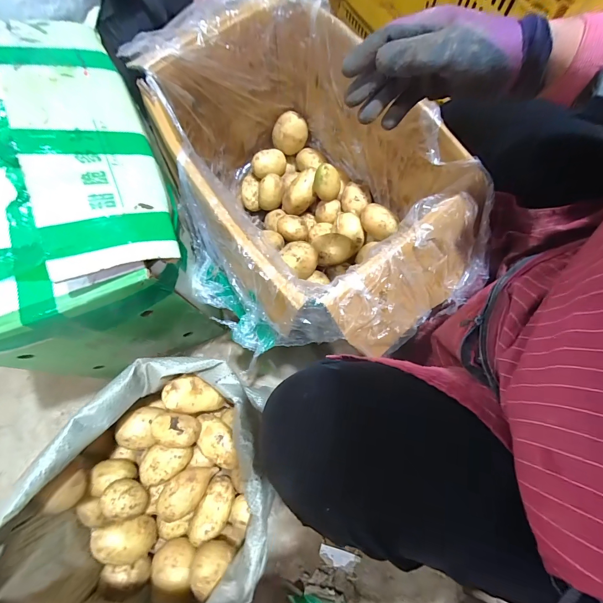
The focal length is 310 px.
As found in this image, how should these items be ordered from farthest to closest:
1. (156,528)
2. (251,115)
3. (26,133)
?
(251,115), (156,528), (26,133)

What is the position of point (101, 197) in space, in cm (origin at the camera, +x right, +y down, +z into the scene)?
(-23.4, -12.2, 36.3)

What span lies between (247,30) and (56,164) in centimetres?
38.8

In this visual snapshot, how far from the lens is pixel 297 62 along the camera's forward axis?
1.959 ft

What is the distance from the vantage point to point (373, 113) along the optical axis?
13.38 inches

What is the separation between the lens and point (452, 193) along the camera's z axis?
40.3cm

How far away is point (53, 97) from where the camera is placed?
0.407 m

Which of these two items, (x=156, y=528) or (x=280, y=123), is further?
(x=280, y=123)

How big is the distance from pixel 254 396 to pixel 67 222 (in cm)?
39.9

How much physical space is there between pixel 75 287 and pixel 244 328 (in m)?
0.243

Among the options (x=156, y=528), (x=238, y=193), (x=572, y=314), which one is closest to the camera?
(x=572, y=314)

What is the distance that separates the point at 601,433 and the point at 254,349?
0.405m

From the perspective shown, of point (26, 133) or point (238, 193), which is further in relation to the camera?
point (238, 193)

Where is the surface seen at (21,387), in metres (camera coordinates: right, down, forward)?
(-0.619, 0.190, 0.686)

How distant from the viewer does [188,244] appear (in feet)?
1.648

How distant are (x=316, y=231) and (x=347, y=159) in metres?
0.177

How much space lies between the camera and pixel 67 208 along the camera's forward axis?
349 millimetres

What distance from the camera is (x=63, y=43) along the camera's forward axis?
460 millimetres

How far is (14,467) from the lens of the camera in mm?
645

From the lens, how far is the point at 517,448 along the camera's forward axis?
197 mm

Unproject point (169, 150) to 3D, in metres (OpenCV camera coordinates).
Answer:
(-0.189, -0.217, 0.444)

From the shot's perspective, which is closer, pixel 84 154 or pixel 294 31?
pixel 84 154

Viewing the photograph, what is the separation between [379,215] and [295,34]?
357 mm
